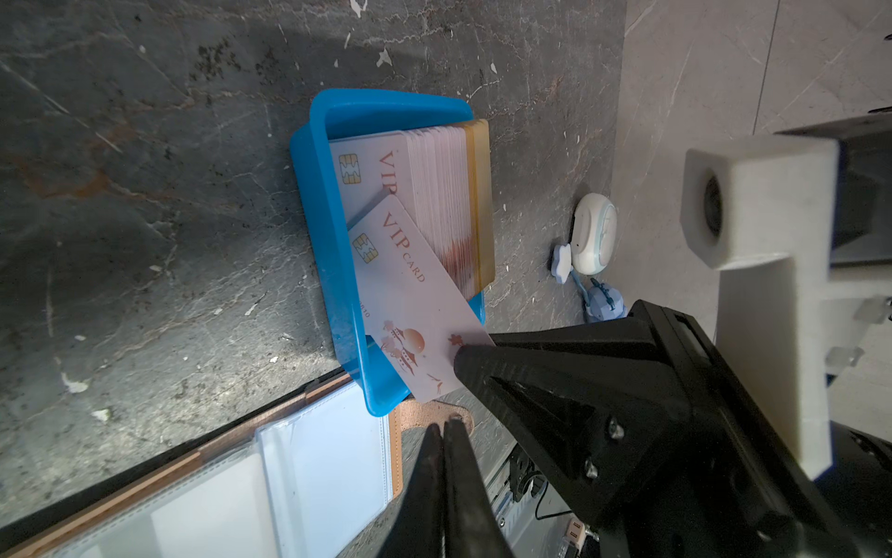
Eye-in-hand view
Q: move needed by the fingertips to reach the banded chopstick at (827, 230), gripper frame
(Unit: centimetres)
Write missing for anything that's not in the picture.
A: missing
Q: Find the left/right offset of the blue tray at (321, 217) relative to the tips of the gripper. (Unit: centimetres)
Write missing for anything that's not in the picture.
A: 4.9 centimetres left
